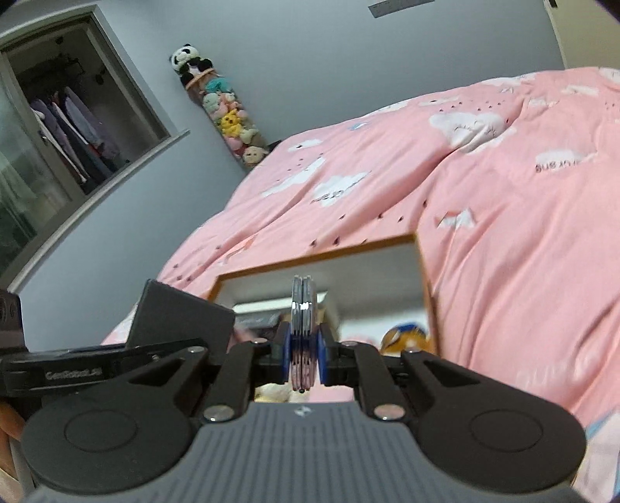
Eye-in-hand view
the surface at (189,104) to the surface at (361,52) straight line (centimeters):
131
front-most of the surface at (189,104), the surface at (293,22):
surface at (293,22)
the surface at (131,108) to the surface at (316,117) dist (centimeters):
151
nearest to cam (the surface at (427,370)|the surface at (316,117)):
surface at (427,370)
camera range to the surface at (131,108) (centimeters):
181
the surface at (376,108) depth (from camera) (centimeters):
174
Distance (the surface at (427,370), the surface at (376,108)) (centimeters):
202
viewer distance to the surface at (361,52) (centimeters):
150
